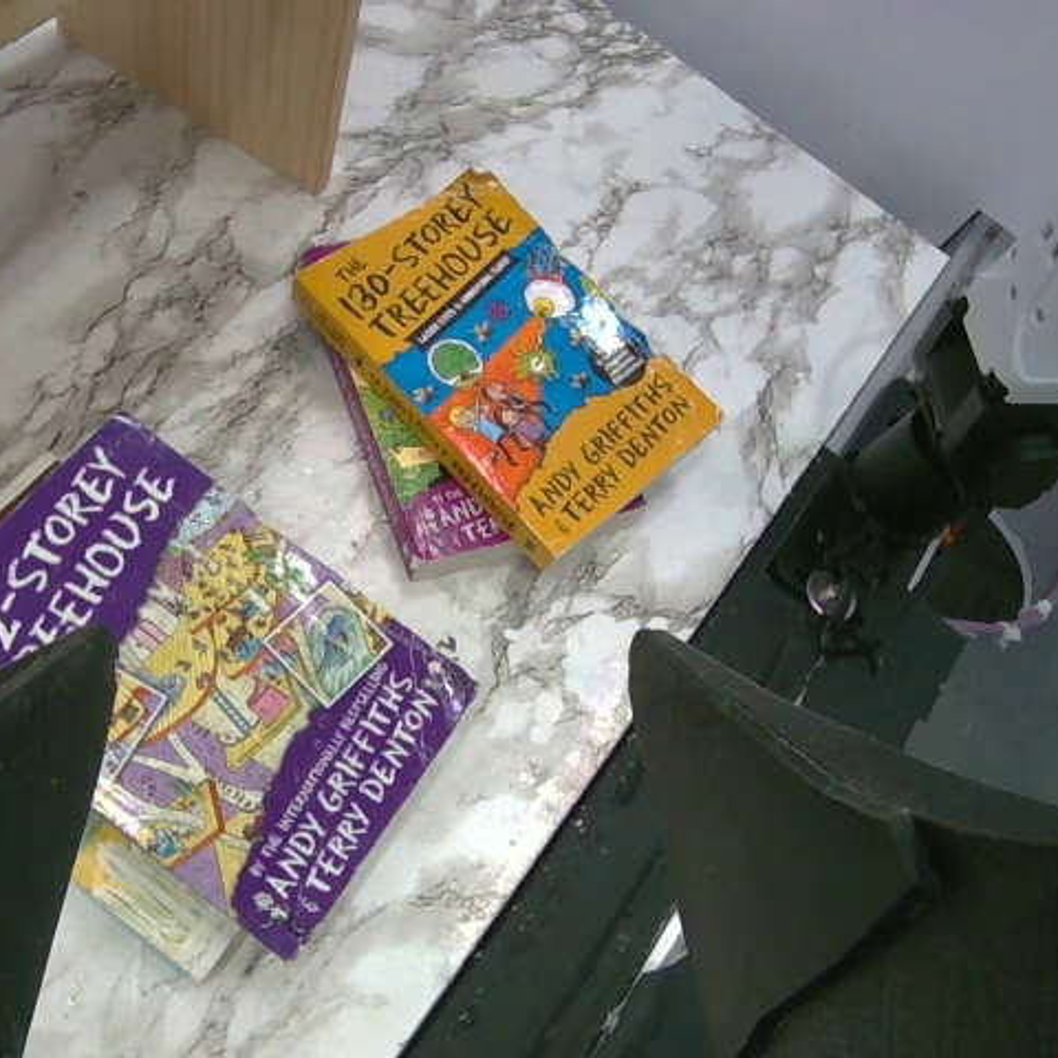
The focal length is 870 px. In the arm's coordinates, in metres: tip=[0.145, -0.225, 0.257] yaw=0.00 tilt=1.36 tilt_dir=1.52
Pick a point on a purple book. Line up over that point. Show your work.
Purple book: at (283, 715)
Going straight down, the gripper lands at: (278, 833)
Offset right in the image ≈ -0.002 m
Offset up in the image ≈ 0.045 m
Image right, in the arm's axes = (cos(yaw), sin(yaw)) = (cos(0.00), sin(0.00)) = (1.000, 0.000)
Image up, in the arm's axes = (-sin(yaw), cos(yaw)) = (0.000, 1.000)
Move = offset right × image right + offset up × image up = -0.002 × (1.000, 0.000) + 0.045 × (0.000, 1.000) = (-0.002, 0.045) m
New position = tip + move = (0.145, -0.225) + (-0.002, 0.045) = (0.143, -0.180) m
Distance to move = √((-0.002)² + 0.045²) = 0.045 m
Lined up before moving (within 0.02 m)? 0.045 ≥ 0.02, so no
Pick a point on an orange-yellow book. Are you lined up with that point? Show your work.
Orange-yellow book: at (543, 397)
Going straight down, the gripper lands at: (278, 833)
Offset right in the image ≈ 0.119 m
Offset up in the image ≈ 0.216 m
Image right, in the arm's axes = (cos(yaw), sin(yaw)) = (cos(0.00), sin(0.00)) = (1.000, 0.000)
Image up, in the arm's axes = (-sin(yaw), cos(yaw)) = (0.000, 1.000)
Move = offset right × image right + offset up × image up = 0.119 × (1.000, 0.000) + 0.216 × (0.000, 1.000) = (0.119, 0.216) m
New position = tip + move = (0.145, -0.225) + (0.119, 0.216) = (0.264, -0.009) m
Distance to move = √(0.119² + 0.216²) = 0.247 m
Lined up (within 0.02 m)? 0.247 ≥ 0.02, so no
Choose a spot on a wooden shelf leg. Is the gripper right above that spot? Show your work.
Wooden shelf leg: at (258, 67)
Going straight down, the gripper lands at: (278, 833)
Offset right in the image ≈ -0.041 m
Offset up in the image ≈ 0.405 m
Image right, in the arm's axes = (cos(yaw), sin(yaw)) = (cos(0.00), sin(0.00)) = (1.000, 0.000)
Image up, in the arm's axes = (-sin(yaw), cos(yaw)) = (0.000, 1.000)
Move = offset right × image right + offset up × image up = -0.041 × (1.000, 0.000) + 0.405 × (0.000, 1.000) = (-0.041, 0.405) m
New position = tip + move = (0.145, -0.225) + (-0.041, 0.405) = (0.104, 0.180) m
Distance to move = √((-0.041)² + 0.405²) = 0.407 m
Lined up (within 0.02 m)? 0.407 ≥ 0.02, so no
